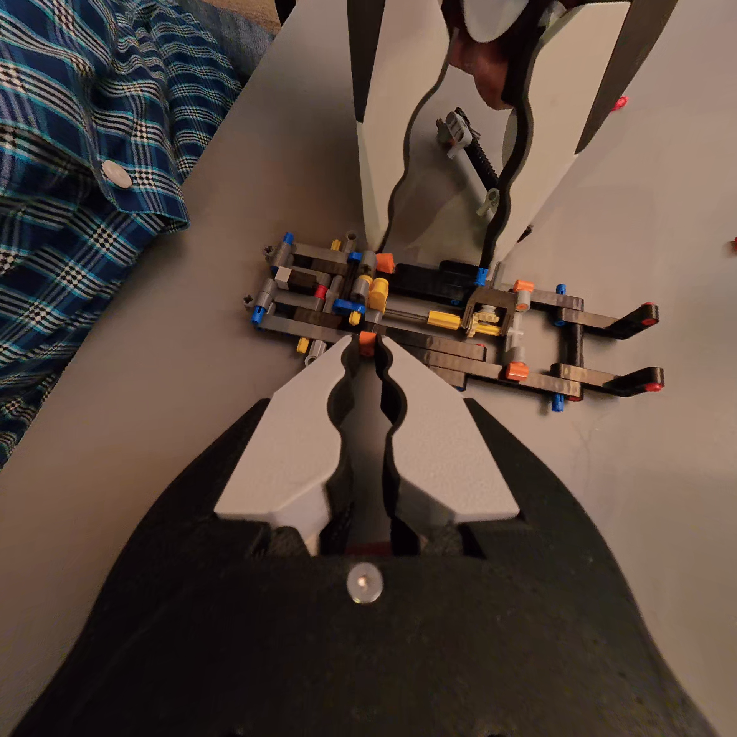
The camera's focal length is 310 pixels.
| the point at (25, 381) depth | 0.15 metres |
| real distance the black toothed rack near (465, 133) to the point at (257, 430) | 0.21 metres |
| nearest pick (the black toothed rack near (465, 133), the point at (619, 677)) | The point at (619, 677) |
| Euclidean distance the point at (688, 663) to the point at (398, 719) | 0.17 metres |
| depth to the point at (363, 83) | 0.12 metres |
